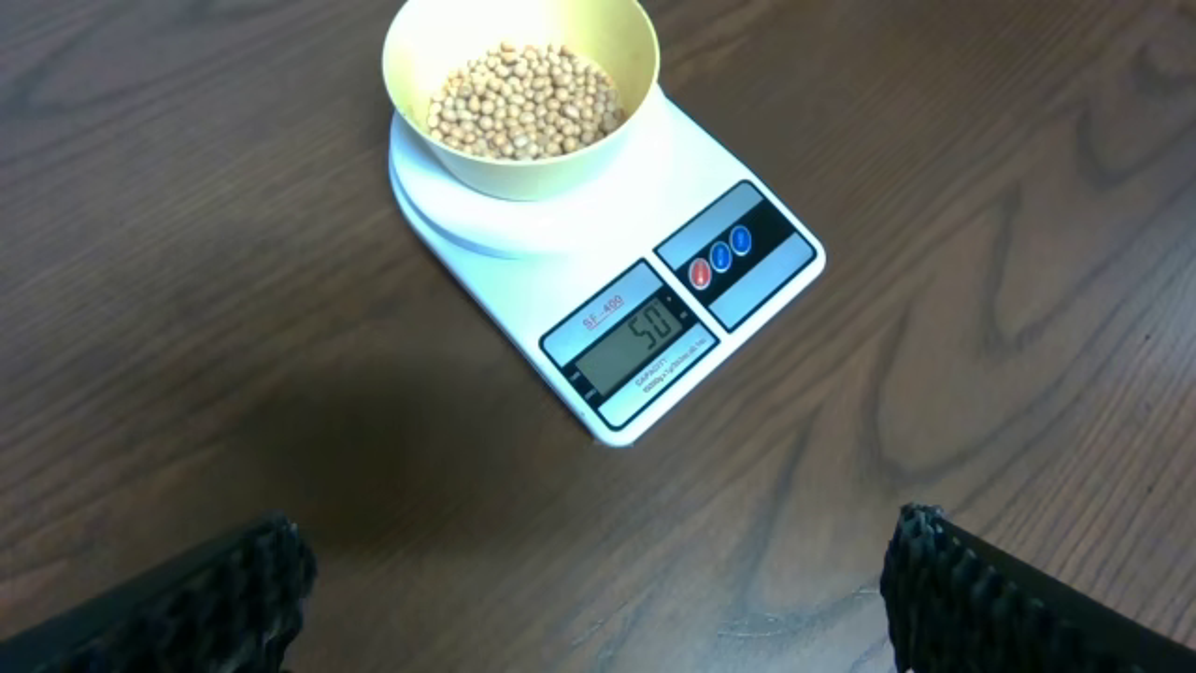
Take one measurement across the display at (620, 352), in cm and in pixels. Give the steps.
Real size ≈ 5.0 cm
Edge pixels: (589, 379), (669, 312)
Size in pixels = √((669 - 589)² + (379 - 312)²) = 104 px
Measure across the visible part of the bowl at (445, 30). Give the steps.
Real size ≈ 10.9 cm
Edge pixels: (391, 100), (643, 100)
Size in pixels = 643 - 391 = 252 px
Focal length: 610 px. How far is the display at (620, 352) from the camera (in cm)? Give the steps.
Depth = focal length · real size / size in pixels = 610 · 5.0 / 104 = 29.3 cm
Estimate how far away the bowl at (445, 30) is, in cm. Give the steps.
Depth = focal length · real size / size in pixels = 610 · 10.9 / 252 = 26.4 cm
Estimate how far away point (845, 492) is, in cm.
27.4
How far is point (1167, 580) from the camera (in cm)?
26.6
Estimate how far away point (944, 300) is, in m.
0.32
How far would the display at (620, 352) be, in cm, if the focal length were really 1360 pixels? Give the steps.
Depth = focal length · real size / size in pixels = 1360 · 5.0 / 104 = 65.4 cm
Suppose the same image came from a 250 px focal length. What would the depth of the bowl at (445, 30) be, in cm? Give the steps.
Depth = focal length · real size / size in pixels = 250 · 10.9 / 252 = 10.8 cm
